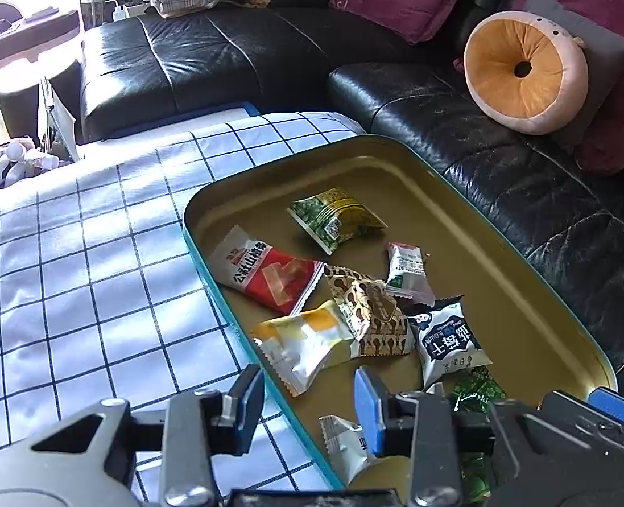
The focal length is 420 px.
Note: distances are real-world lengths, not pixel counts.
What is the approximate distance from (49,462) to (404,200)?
0.324 metres

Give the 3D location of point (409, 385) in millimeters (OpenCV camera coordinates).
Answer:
(59, 79, 243)

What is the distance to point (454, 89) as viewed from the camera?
1067 millimetres

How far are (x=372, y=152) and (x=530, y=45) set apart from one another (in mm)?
775

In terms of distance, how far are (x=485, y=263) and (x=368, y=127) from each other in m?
0.789

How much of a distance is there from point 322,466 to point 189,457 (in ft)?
0.466

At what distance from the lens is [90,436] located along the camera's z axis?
0.255ft

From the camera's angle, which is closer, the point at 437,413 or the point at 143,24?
the point at 437,413

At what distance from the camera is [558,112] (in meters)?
0.792

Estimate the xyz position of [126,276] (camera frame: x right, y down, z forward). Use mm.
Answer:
(-133, 15, 286)

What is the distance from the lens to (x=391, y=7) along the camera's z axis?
1.380 m

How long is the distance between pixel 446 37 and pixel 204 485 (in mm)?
1594

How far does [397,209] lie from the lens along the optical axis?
0.341 metres

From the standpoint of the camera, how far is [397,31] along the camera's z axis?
1378 millimetres

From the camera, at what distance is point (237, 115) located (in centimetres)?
103.8

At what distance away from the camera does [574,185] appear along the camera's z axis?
78.7cm

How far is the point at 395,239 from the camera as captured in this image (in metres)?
0.321

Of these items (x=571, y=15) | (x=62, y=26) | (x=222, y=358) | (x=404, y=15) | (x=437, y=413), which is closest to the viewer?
(x=437, y=413)

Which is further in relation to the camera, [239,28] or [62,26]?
[62,26]

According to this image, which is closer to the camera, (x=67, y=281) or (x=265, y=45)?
(x=67, y=281)

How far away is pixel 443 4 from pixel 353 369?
1481mm

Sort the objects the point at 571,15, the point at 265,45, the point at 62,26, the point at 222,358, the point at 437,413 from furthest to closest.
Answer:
the point at 62,26 > the point at 265,45 > the point at 571,15 > the point at 222,358 > the point at 437,413

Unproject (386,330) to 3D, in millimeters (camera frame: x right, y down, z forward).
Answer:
(44, 45, 246)
